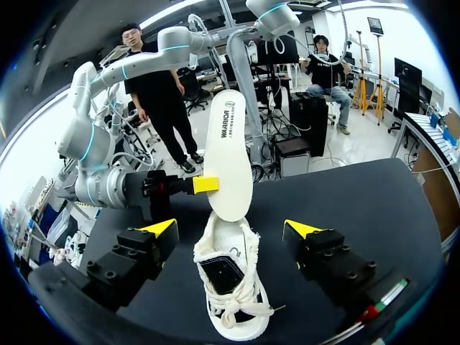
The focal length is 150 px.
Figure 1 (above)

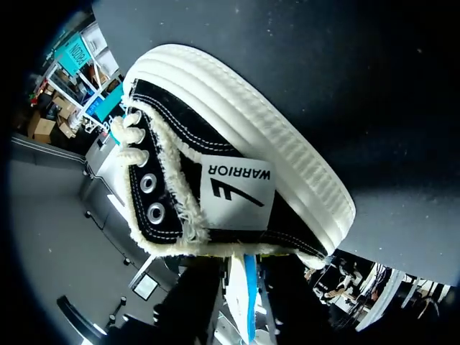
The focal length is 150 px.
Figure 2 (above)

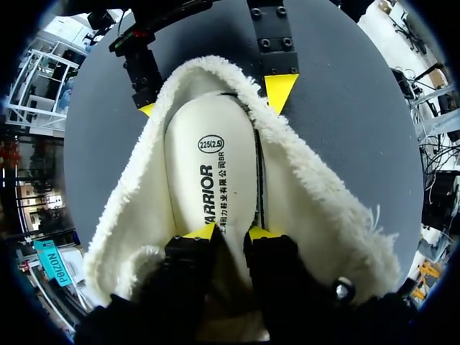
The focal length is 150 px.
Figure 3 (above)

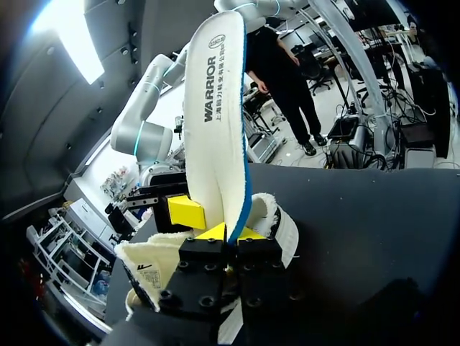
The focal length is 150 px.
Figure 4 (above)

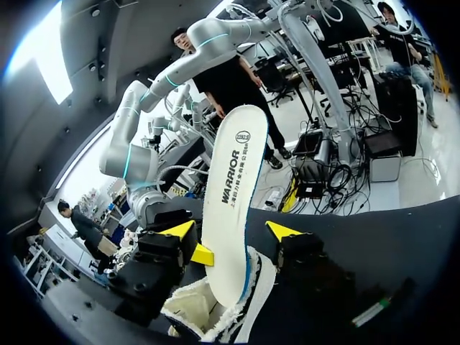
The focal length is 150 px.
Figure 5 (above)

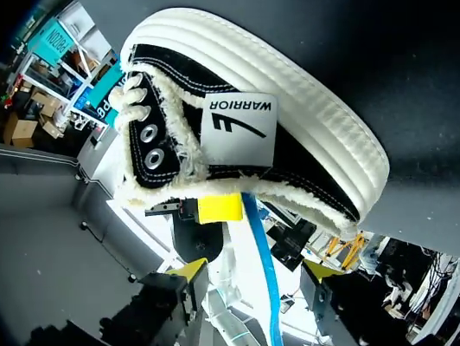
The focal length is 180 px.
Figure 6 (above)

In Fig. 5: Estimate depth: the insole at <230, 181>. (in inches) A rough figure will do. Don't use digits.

six inches

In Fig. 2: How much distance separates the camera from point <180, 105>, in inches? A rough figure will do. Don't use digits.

three inches

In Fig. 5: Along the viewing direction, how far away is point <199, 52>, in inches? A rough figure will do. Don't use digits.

fifteen inches

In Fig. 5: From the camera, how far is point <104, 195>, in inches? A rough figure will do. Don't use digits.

one hundred thirty-one inches

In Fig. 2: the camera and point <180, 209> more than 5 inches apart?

nope

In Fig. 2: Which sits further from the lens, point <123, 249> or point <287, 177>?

point <123, 249>

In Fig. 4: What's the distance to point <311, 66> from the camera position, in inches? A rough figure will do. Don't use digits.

ninety-two inches

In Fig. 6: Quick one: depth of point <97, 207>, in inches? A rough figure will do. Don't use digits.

one hundred seven inches

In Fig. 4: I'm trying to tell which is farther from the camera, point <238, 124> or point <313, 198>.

point <313, 198>

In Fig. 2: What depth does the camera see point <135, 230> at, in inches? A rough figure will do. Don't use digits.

three inches

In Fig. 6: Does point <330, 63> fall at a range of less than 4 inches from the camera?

yep

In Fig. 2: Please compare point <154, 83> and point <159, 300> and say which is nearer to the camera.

point <154, 83>

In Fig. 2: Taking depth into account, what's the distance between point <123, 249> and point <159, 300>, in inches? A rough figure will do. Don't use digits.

fifty-two inches

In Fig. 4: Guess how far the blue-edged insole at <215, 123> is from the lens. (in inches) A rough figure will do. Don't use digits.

four inches

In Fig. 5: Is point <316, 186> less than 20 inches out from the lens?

nope

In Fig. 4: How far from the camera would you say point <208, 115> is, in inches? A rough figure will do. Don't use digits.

four inches

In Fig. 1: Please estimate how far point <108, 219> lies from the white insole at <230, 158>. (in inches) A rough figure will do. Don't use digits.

twenty inches

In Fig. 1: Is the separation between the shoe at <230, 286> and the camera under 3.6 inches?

nope

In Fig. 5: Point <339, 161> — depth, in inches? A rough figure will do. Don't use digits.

thirty-seven inches

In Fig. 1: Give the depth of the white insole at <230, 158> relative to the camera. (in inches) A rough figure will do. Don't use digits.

ten inches

